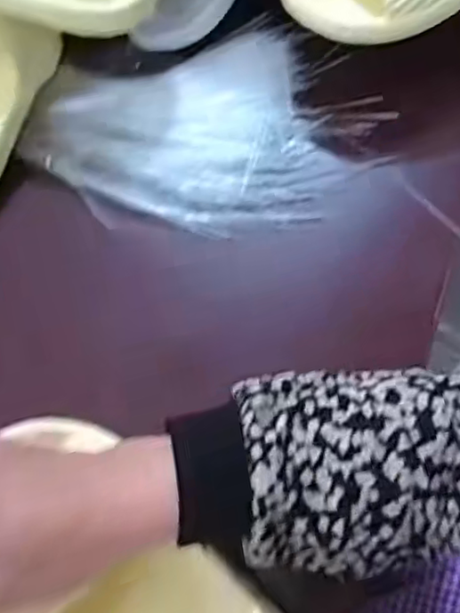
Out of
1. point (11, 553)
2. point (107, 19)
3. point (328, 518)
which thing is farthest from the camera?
point (107, 19)

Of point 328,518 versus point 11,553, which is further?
point 328,518

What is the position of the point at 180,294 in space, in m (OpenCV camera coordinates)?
(-0.044, -0.014, 0.589)

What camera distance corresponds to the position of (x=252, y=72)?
0.49 m

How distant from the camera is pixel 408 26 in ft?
1.29

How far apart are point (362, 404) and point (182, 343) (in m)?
0.28

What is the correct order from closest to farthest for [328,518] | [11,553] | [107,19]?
[11,553]
[328,518]
[107,19]

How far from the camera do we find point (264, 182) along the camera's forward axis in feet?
1.52

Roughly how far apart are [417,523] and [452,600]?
0.779 feet

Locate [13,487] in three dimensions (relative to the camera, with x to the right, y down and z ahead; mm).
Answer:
(-91, 74, 302)

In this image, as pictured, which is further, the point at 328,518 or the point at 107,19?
the point at 107,19

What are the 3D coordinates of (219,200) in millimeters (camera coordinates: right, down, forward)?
(-7, -80, 458)

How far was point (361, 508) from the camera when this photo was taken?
0.33 meters

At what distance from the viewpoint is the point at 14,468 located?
304 millimetres

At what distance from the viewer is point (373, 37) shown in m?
0.40

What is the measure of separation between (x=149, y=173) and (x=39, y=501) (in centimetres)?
25.9

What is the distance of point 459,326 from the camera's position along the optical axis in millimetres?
1134

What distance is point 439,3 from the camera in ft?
1.27

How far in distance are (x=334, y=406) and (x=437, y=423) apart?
0.06m

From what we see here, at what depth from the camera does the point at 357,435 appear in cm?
33.5

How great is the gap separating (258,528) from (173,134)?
30.5cm

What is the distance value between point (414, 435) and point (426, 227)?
0.19 m
